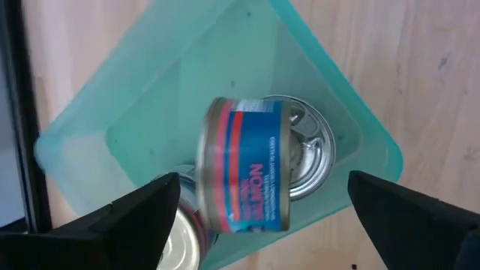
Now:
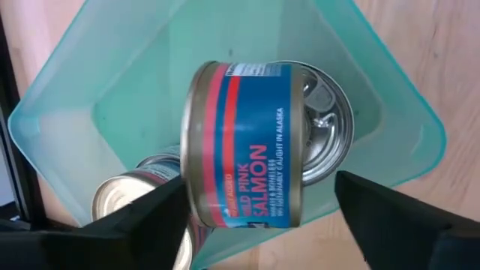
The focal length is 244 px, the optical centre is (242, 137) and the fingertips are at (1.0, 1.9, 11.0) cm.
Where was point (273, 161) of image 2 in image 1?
[268, 176]
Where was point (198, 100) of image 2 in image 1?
[211, 129]
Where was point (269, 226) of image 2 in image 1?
[265, 229]
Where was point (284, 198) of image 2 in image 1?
[276, 205]
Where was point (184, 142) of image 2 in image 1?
[202, 162]
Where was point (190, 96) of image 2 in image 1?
[206, 126]
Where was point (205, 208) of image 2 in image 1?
[214, 213]
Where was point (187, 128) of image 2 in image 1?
[204, 151]
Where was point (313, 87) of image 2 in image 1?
[301, 117]
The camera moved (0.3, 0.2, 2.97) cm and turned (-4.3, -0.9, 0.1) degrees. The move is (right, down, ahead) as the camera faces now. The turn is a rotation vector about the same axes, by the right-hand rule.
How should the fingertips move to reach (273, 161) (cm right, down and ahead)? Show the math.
In image 1: (268, 176)
Lens distortion: small
With the camera's turn undone = (268, 176) rotated by (4.3, 0.9, -0.1) degrees = (272, 157)
Parallax in y = 157 - 161 = -4 px, too small to triangulate
Depth ≈ 8.7 cm
Right of the camera = (x - centre x) × depth / focal length = (273 - 242) × 8.7 / 244 = 1.1 cm
Down from the camera = (y - centre y) × depth / focal length = (161 - 137) × 8.7 / 244 = 0.9 cm
From the fingertips = (right, down, depth) - fingertips = (1.1, 0.9, 8.7) - (1.0, 1.9, 11.0) = (0.1, -1.0, -2.3) cm
Between the fingers? maybe
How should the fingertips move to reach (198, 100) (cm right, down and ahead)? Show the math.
In image 1: (211, 129)
Lens distortion: small
With the camera's turn undone = (211, 129) rotated by (4.3, 0.9, -0.1) degrees = (215, 111)
Parallax in x = 215 - 198 = 17 px
Pixels from centre = 215 - 242 = -27 px
Depth = (focal length × move right - pixels from centre × move ahead) / parallax = (244 × 0.3 - (-27) × 2.97) / 17 = (73.2 - (-80.19)) / 17 = 153.39 / 17 = 9.0 cm
Right of the camera = (x - centre x) × depth / focal length = (198 - 242) × 9.0 / 244 = -1.6 cm
Down from the camera = (y - centre y) × depth / focal length = (100 - 137) × 9.0 / 244 = -1.4 cm
From the fingertips = (right, down, depth) - fingertips = (-1.6, -1.4, 9.0) - (1.0, 1.9, 11.0) = (-2.6, -3.3, -2.0) cm
Between the fingers? no
